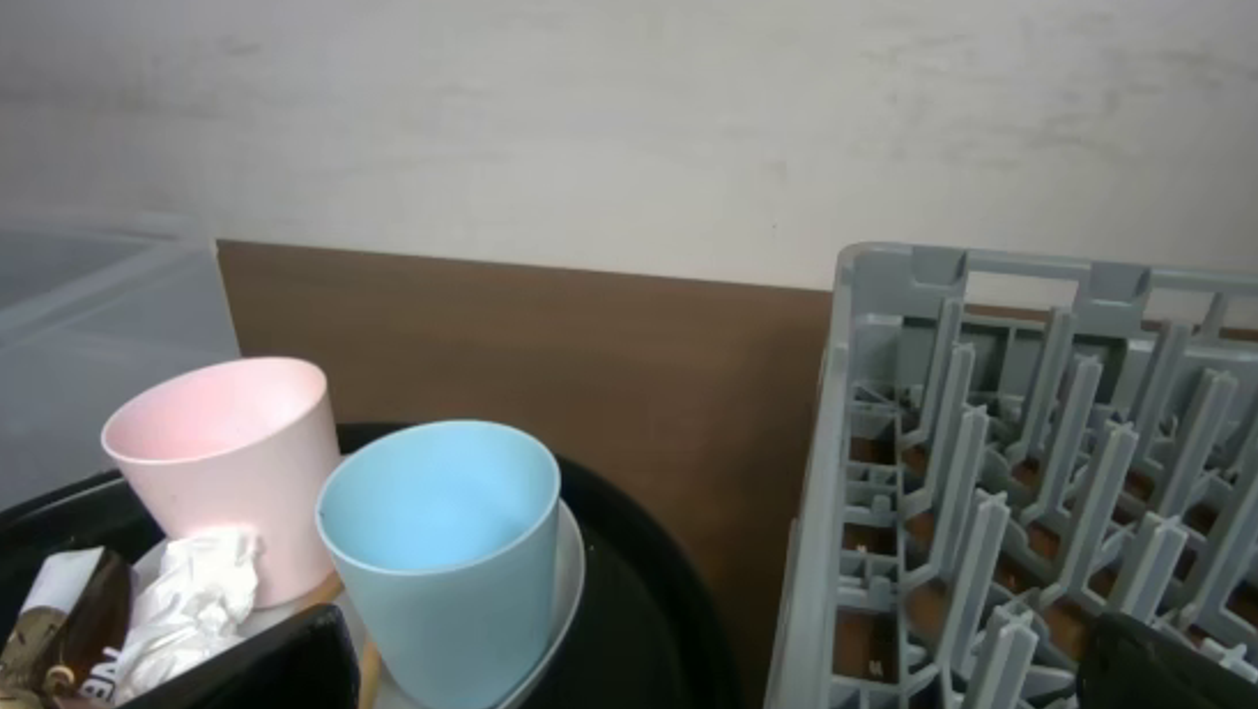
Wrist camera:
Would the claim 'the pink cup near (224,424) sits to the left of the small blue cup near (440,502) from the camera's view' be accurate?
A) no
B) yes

B

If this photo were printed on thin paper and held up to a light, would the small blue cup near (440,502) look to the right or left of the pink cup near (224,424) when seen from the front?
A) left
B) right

B

